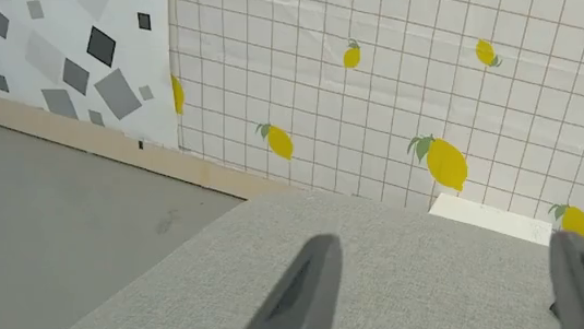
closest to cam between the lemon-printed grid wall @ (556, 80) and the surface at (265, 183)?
The lemon-printed grid wall @ (556, 80) is closer.
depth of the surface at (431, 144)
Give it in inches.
Looks like 38.7 inches.
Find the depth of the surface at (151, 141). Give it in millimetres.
It's 1308 millimetres away.
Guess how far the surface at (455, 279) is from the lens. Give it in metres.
That's 0.391 metres.
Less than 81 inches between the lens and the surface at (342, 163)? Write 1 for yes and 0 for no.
1
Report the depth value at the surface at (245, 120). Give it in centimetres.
It's 116.3 centimetres away.
